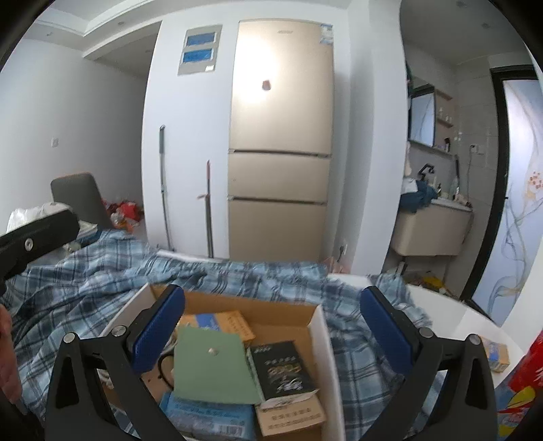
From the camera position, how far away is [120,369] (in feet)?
0.14

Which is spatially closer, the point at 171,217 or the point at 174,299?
the point at 174,299

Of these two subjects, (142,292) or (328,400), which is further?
(142,292)

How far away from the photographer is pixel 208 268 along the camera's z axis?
357mm

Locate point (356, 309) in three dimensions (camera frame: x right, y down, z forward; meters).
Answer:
(0.123, 0.119, 0.264)

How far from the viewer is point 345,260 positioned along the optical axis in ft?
4.61

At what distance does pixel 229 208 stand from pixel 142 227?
193.6 centimetres

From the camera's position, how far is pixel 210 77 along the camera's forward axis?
1.27m

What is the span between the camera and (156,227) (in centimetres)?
169.9

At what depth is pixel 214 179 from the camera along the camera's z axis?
1543 mm

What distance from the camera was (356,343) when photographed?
22.3 centimetres

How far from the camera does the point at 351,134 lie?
1.34m

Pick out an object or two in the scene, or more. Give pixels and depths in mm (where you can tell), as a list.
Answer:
- small yellow box (497, 351)
- blue plaid cloth (85, 279)
- green envelope (209, 366): 148 mm
- black booklet (283, 369): 152 mm
- bare white table (451, 315)
- open cardboard box (257, 311): 255 mm

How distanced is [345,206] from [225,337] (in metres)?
1.43

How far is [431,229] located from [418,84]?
134.8 cm

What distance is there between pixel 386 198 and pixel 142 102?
370.3 cm

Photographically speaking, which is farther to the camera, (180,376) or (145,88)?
(145,88)

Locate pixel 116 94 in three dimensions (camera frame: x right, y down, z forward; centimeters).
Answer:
(-224.6, -191.9, 194.1)
